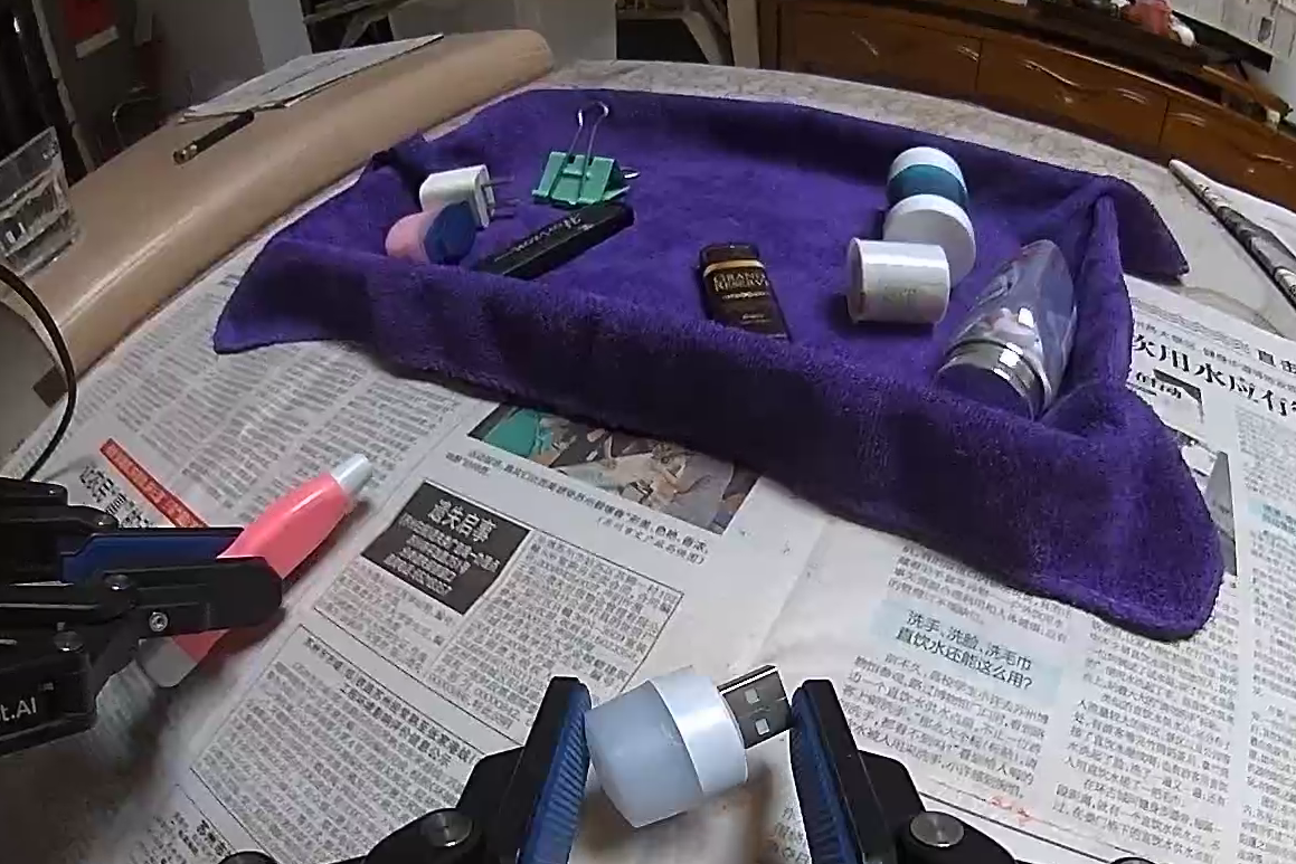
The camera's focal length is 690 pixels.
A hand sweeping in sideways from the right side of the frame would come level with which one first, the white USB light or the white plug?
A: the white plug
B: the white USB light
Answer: B
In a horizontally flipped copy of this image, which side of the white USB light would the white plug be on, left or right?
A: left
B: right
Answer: B
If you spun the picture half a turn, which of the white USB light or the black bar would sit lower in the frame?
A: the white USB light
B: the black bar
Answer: B
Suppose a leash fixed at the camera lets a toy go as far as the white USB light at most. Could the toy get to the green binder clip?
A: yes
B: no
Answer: B
